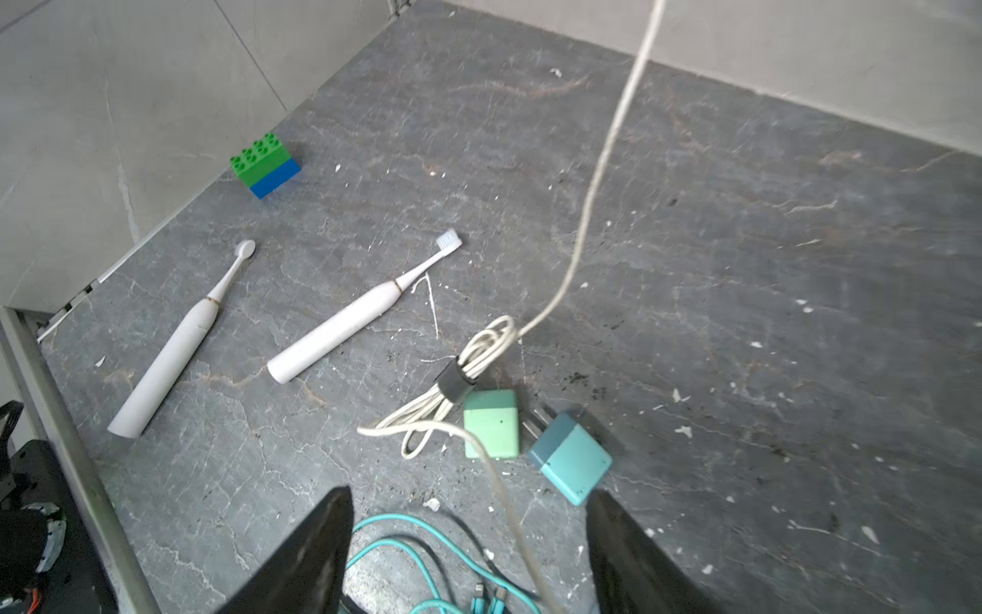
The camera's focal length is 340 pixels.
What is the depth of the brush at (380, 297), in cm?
30.2
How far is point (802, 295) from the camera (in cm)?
28.2
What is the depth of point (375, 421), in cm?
29.7
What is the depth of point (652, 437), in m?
0.258
